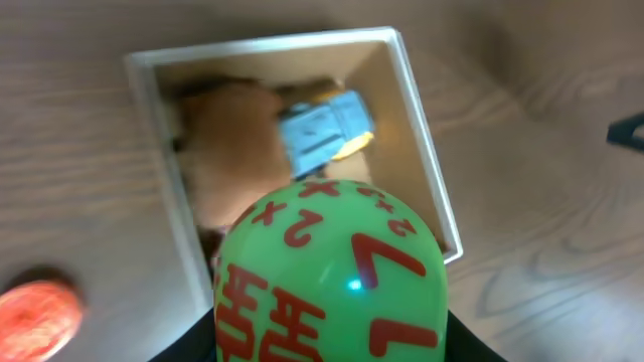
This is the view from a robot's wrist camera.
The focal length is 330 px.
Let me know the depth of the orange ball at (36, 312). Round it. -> 9 inches
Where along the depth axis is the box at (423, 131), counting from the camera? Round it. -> 10 inches
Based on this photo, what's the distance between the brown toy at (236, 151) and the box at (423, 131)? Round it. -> 6 inches
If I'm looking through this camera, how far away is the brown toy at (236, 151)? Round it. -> 8 inches
